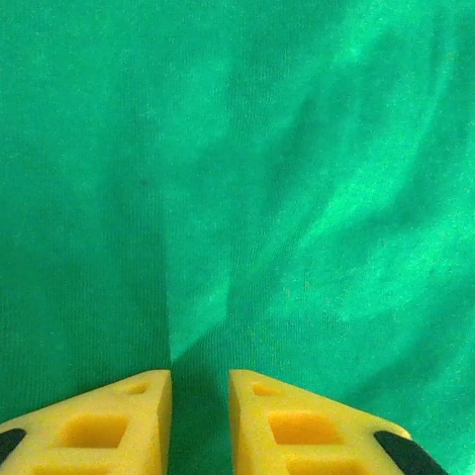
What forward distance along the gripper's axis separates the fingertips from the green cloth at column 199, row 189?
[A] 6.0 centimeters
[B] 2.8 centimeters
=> [B]
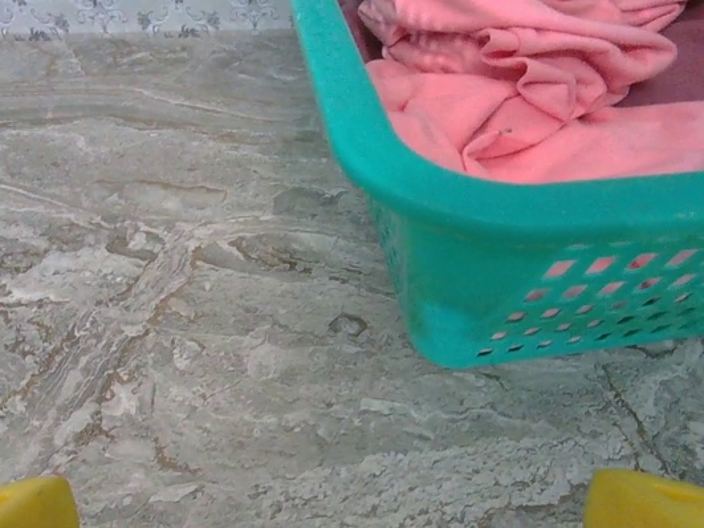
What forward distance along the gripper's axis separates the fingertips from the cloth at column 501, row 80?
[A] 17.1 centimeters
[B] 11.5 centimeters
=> [A]
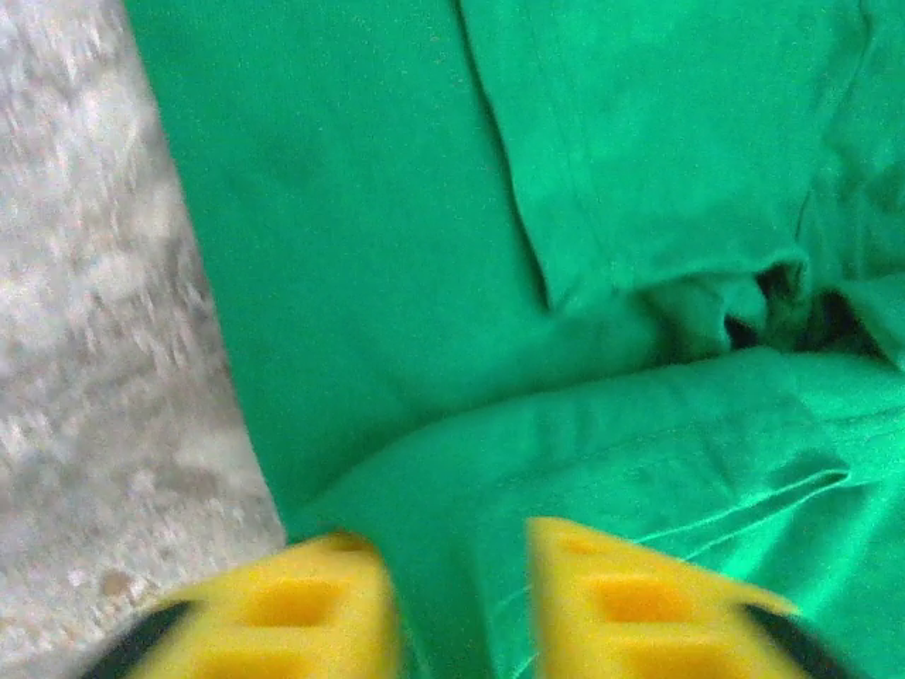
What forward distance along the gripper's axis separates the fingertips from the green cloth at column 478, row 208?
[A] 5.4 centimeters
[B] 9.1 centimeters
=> [A]
